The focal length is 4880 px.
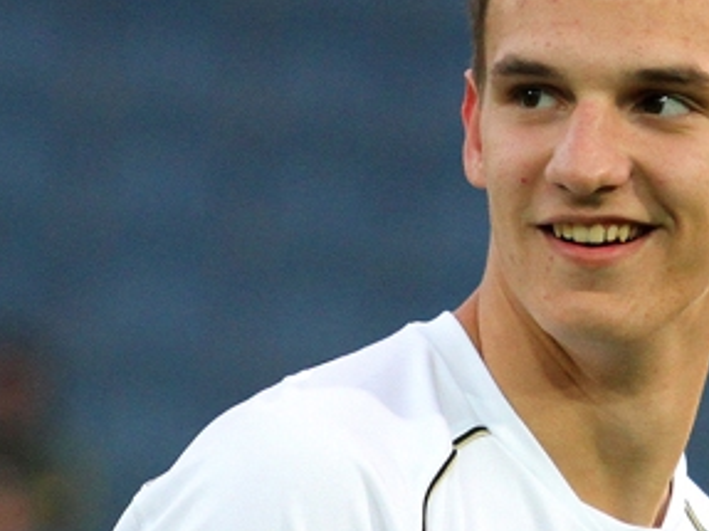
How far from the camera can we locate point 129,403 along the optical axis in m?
18.6

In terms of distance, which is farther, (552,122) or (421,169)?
(421,169)

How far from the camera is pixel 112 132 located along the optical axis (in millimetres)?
19861

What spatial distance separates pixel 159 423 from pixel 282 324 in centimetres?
102

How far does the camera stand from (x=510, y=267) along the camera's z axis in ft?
15.8

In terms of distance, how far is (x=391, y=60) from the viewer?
20744 mm

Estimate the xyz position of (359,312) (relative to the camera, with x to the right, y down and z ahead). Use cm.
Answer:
(2, 19, 1952)

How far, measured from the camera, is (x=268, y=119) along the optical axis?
20299mm

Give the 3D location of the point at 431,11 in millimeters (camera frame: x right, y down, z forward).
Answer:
(329, -1092, 20978)

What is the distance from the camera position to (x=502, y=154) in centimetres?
469

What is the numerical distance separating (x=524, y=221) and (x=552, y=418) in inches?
14.1

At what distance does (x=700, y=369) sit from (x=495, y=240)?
0.43 metres

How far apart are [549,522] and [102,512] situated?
1257 cm

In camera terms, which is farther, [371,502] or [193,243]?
[193,243]

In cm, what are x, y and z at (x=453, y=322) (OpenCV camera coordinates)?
(10, 6, 508)

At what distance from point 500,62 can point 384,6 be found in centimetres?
1632

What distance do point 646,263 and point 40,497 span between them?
11.4 meters

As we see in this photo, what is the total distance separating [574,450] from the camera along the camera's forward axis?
5.02 meters

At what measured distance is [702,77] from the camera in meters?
4.64

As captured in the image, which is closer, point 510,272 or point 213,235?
point 510,272

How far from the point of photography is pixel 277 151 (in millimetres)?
20170
